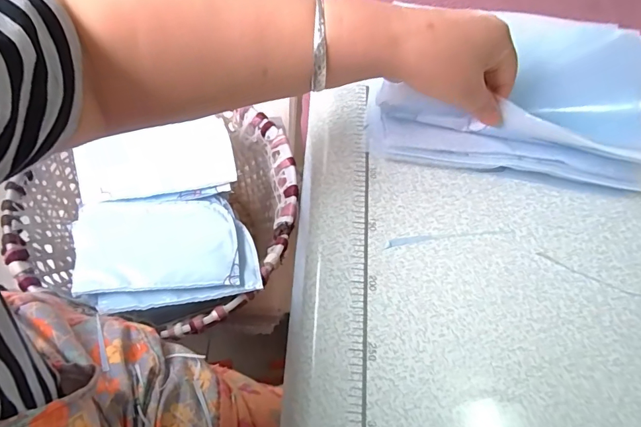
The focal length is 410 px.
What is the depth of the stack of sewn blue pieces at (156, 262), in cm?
55.1
